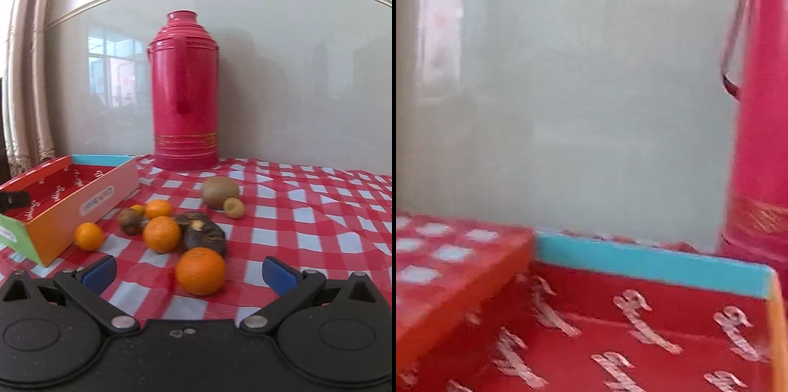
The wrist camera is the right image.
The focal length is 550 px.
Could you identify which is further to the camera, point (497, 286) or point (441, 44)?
point (441, 44)

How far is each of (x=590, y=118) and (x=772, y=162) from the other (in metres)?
0.241

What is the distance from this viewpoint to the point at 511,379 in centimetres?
29.9

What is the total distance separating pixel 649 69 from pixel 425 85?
0.911 ft

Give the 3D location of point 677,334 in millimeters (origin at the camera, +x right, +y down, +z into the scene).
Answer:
(58, 94, 365)

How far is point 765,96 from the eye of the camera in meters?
0.437

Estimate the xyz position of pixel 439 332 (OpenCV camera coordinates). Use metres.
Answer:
(-0.077, 0.066, 0.263)

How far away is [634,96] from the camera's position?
599 millimetres

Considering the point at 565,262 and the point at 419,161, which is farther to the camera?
the point at 419,161

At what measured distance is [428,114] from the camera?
0.668m

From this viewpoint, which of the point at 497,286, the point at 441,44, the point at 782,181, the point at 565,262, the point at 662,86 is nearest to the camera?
the point at 497,286

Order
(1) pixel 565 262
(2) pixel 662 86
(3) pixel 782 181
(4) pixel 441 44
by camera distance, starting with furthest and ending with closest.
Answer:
(4) pixel 441 44 > (2) pixel 662 86 > (3) pixel 782 181 > (1) pixel 565 262

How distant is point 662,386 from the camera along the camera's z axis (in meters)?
0.301

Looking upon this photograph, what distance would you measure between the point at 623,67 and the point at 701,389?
1.287 ft

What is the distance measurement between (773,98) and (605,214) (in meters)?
0.260

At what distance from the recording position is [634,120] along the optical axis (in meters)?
0.604

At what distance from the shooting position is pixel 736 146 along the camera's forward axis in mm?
477

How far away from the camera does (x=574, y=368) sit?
317mm

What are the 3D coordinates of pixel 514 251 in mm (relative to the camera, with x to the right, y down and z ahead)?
(-50, 36, 356)

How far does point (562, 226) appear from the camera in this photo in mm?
645

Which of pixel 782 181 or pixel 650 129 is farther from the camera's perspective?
pixel 650 129

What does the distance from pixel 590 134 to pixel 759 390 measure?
0.382m

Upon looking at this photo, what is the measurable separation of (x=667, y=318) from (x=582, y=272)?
0.220 ft
